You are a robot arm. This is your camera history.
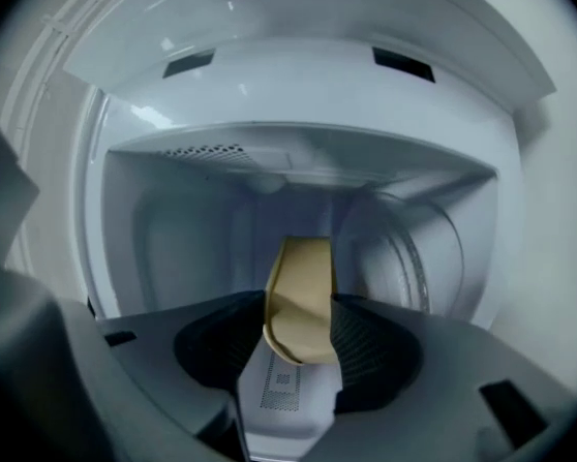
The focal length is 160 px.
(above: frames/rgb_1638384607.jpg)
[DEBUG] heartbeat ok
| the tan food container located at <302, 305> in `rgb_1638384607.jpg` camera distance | 10.0 cm |
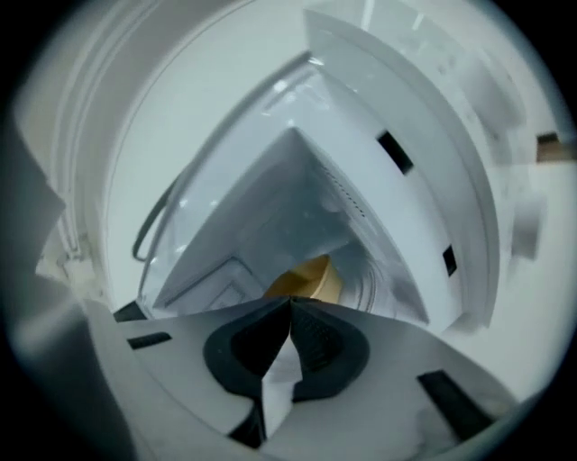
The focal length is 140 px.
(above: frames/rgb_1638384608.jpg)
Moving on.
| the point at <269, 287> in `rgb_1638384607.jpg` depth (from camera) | 10.5 cm |
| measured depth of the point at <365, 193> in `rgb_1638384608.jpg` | 7.3 cm |
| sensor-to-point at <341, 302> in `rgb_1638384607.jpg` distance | 8.3 cm |
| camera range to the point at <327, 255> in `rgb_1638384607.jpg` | 11.8 cm |
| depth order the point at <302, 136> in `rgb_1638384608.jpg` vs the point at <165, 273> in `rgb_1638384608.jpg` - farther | The point at <165, 273> in `rgb_1638384608.jpg` |
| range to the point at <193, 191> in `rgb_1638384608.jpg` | 8.9 cm |
